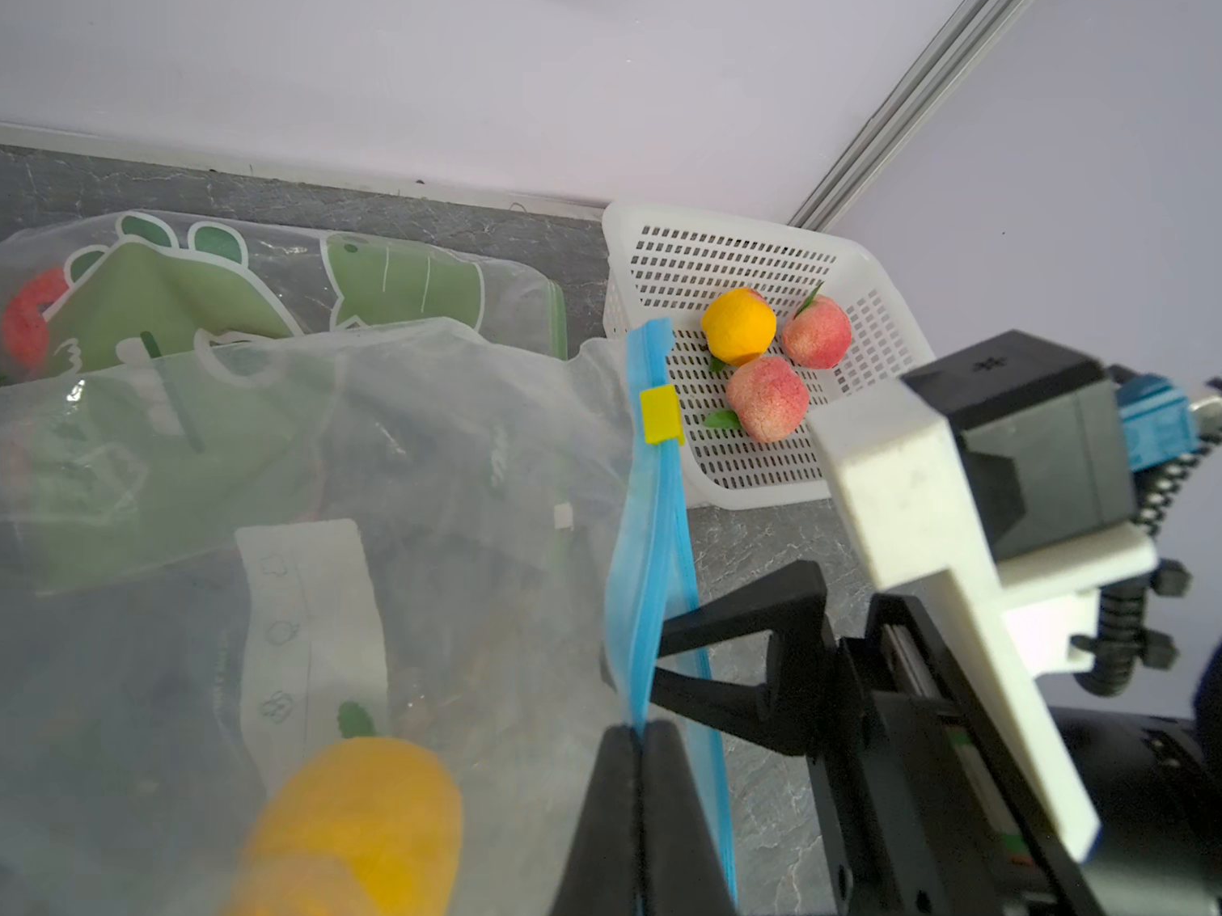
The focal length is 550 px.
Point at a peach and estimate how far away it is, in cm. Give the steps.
Location: (815, 340)
Edge pixels: (797, 314), (841, 359)
Size in the image = sqrt((841 - 797)^2 + (359 - 314)^2) = 63 px
Actual size ≈ 6.7 cm
Depth = focal length * actual size / size in the image = 550 * 6.7 / 63 = 58.5 cm
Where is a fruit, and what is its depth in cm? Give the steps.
Location: (767, 390)
Edge pixels: (748, 362), (790, 434)
Size in the image = sqrt((790 - 748)^2 + (434 - 362)^2) = 83 px
Actual size ≈ 7.2 cm
Depth = focal length * actual size / size in the image = 550 * 7.2 / 83 = 47.7 cm
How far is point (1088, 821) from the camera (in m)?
0.10
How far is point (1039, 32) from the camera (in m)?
0.53
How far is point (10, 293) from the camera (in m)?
0.27
